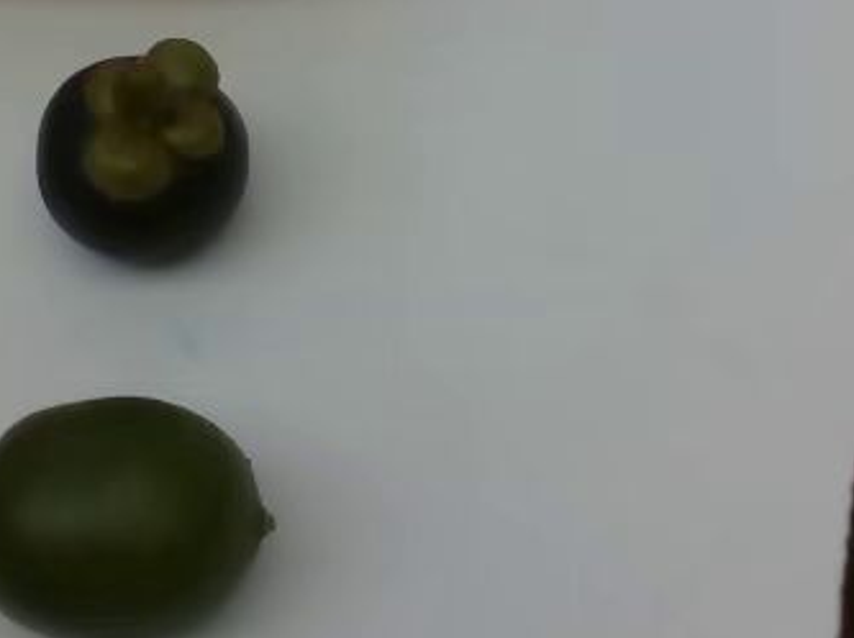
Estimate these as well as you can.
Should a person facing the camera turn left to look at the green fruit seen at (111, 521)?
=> no
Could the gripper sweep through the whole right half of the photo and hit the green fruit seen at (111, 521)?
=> no
